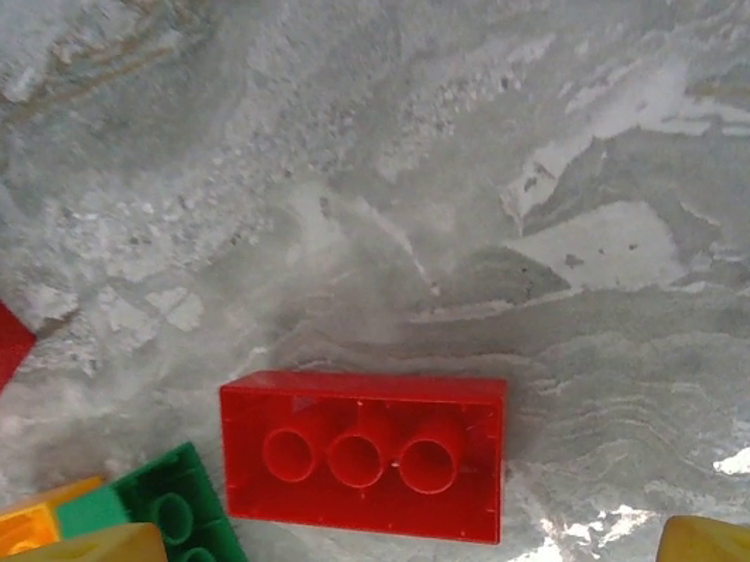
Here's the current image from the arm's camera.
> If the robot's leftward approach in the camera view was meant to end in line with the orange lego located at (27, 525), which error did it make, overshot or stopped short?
stopped short
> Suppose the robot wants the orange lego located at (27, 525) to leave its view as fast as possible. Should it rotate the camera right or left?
right
